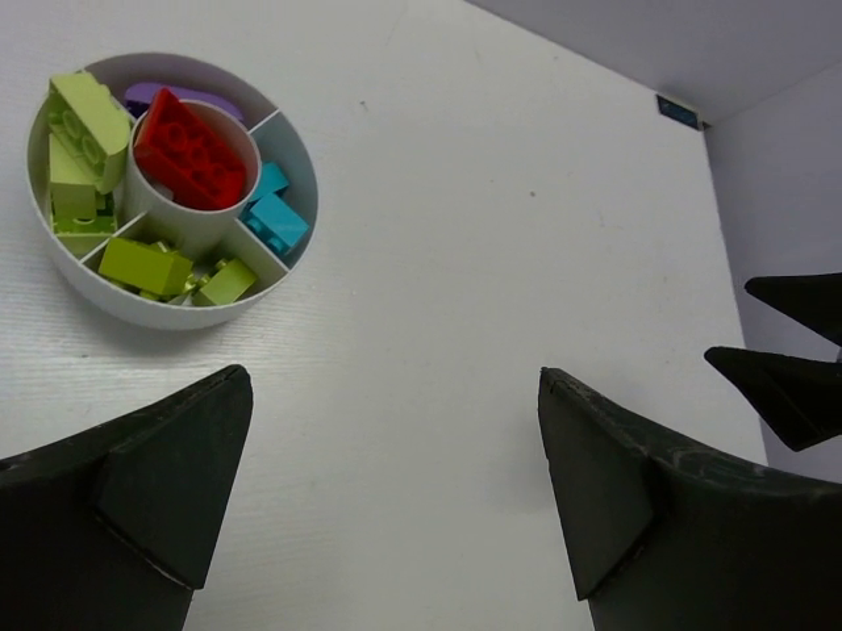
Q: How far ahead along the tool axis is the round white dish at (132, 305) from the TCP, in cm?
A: 9.1 cm
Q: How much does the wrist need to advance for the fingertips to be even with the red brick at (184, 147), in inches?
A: 5.6 in
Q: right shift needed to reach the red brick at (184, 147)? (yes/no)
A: No
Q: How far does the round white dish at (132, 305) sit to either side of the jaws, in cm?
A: 14.0 cm left
